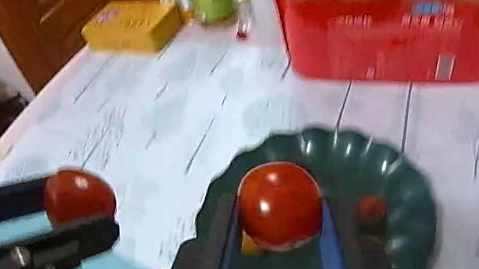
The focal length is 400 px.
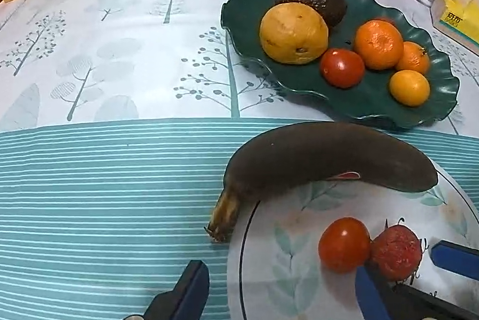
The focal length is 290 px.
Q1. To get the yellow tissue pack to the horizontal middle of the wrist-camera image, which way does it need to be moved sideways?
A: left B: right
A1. A

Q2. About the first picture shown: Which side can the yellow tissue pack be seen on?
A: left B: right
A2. A

